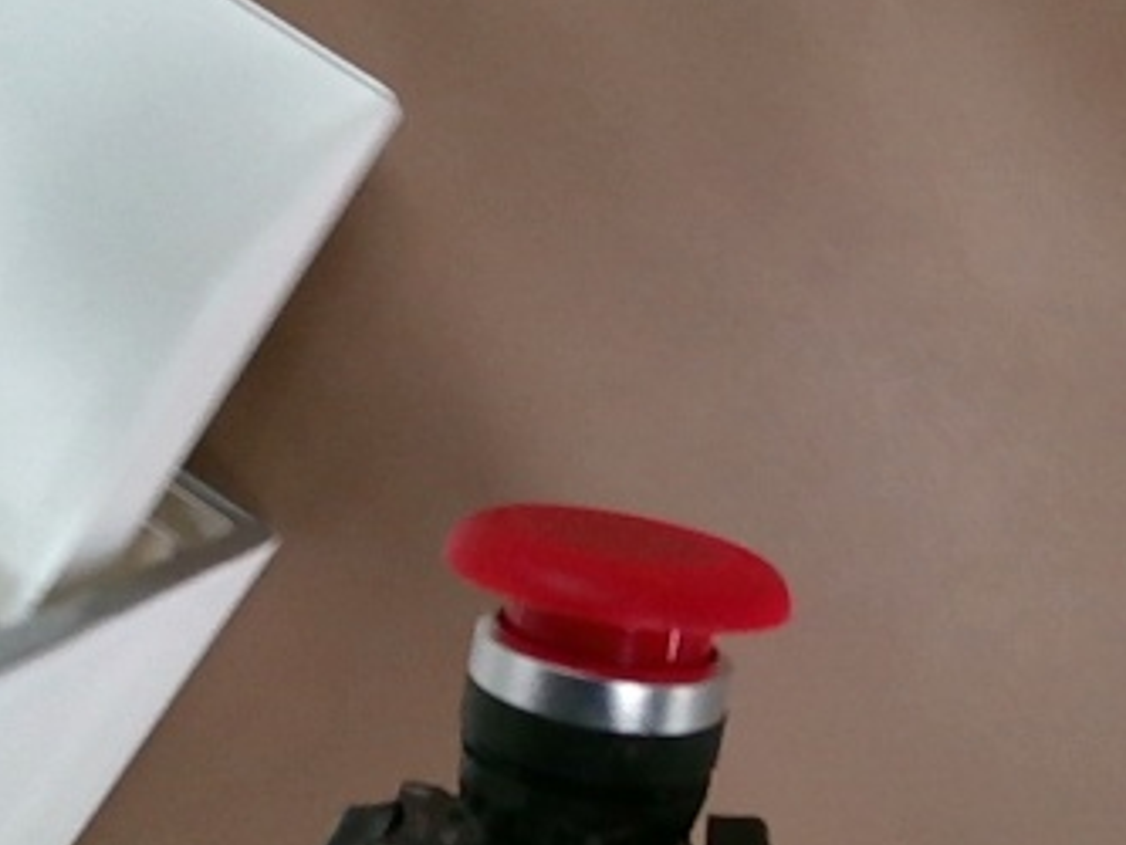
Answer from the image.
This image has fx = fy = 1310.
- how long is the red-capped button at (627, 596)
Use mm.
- approximately 37 mm
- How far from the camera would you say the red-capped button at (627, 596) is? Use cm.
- approximately 13.8 cm
